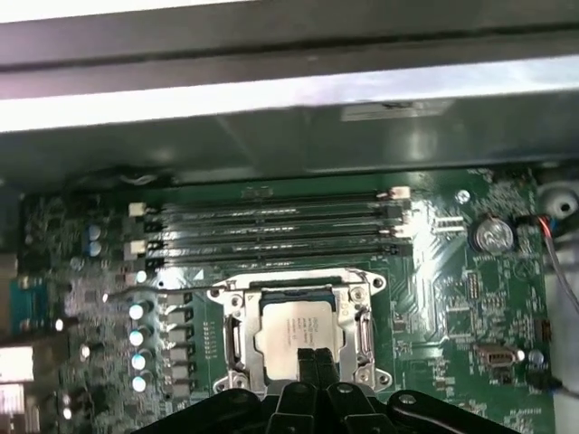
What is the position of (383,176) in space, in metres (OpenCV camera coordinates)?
(0.054, -0.026, 0.207)

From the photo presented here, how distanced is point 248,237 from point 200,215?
0.031 m

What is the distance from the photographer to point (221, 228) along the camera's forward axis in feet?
0.684

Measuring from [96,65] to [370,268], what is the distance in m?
0.174

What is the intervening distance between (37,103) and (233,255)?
0.153 m

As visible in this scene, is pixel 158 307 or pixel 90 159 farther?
pixel 158 307

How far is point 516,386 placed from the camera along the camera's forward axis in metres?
0.203

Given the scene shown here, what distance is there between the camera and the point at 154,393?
0.682 feet

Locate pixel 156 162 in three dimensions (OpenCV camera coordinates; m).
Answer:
(-0.063, -0.028, 0.167)

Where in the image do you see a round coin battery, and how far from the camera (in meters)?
[493,235], 0.200 meters

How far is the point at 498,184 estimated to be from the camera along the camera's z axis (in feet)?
0.676

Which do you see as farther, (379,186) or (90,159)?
(379,186)

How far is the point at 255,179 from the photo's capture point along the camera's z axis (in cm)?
21.0

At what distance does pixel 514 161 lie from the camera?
0.200m

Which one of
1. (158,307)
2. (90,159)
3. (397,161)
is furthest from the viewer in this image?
(158,307)

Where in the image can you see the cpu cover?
(362, 335)

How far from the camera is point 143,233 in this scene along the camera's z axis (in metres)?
0.194

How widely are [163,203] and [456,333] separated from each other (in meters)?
0.186

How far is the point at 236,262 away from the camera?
0.682 feet
